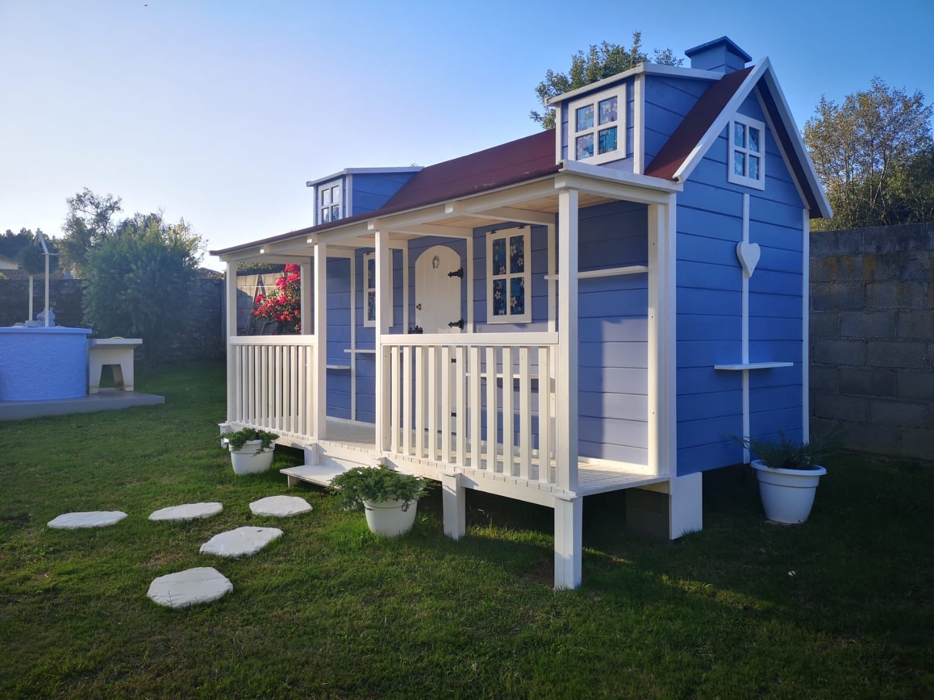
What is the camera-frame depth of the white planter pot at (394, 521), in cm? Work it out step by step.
Opposite edges: (364, 513), (416, 513)
True size across the view ~ 34.1 cm
Size in the image = 416 - 364 = 52 px
Focal length ~ 670 px
Distance = focal length * true size / size in the image = 670 * 34.1 / 52 = 439.4 cm
